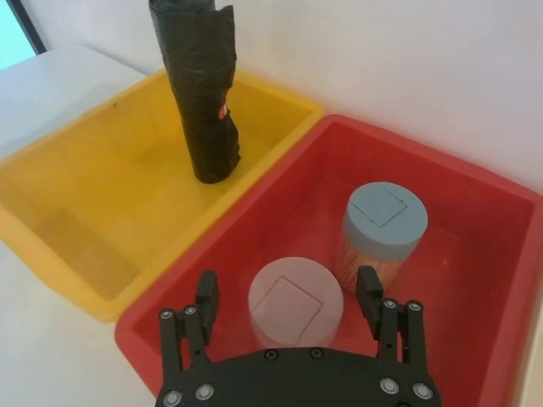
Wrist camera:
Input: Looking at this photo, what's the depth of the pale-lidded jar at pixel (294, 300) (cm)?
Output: Roughly 18 centimeters.
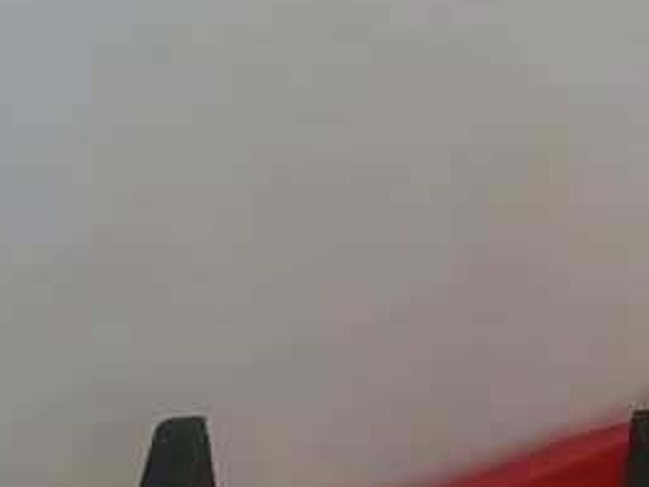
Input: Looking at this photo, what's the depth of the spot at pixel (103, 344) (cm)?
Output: Roughly 36 centimeters.
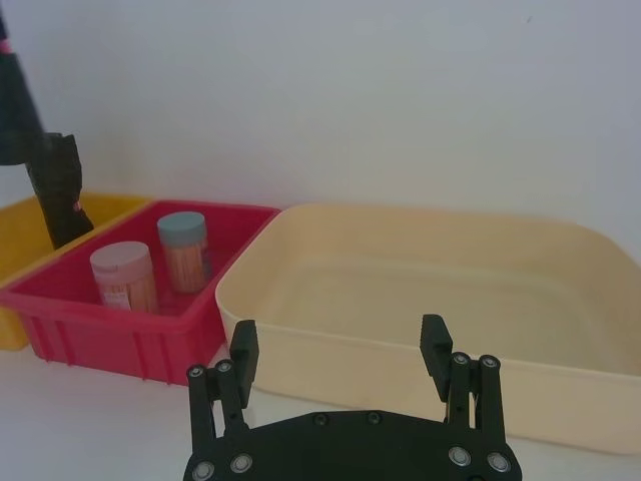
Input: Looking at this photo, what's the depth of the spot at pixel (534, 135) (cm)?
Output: Roughly 40 centimeters.
